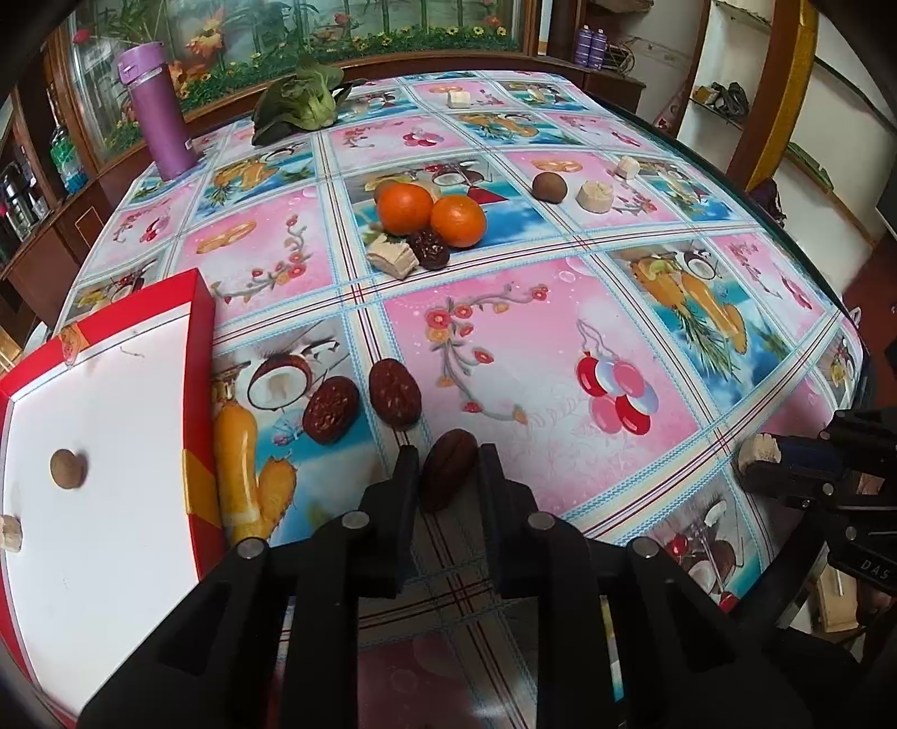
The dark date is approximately 16 mm in width.
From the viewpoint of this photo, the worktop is 158 mm away.
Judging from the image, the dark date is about 33 mm long.
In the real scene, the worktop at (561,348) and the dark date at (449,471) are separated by 82 mm, point to point.
